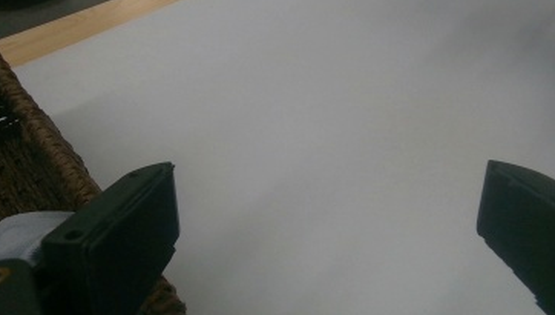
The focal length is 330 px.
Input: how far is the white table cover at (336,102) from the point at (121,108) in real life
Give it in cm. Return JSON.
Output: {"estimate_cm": 19.8}
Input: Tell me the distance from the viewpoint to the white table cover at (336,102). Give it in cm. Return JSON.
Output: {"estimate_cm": 31.7}
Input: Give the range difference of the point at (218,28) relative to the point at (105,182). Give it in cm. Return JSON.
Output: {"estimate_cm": 12.7}
